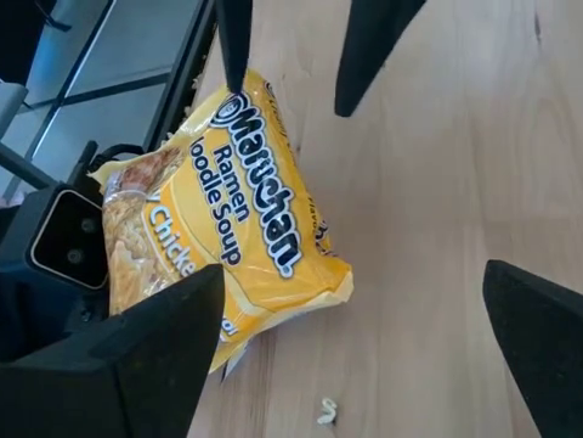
Find the depth of the spot at pixel x=173, y=408. I need it in centimetres. Reply in plain English.
About 7.7 cm from the camera.
Find the depth of the spot at pixel x=503, y=31. I need it in centimetres. Reply in plain English.
About 22.3 cm from the camera.
Find the depth of the spot at pixel x=69, y=138. I need it in centimetres. Reply in plain English.
About 180.6 cm from the camera.
Find the depth of the spot at pixel x=392, y=107. I need it in centimetres. Reply in plain English.
About 22.5 cm from the camera.
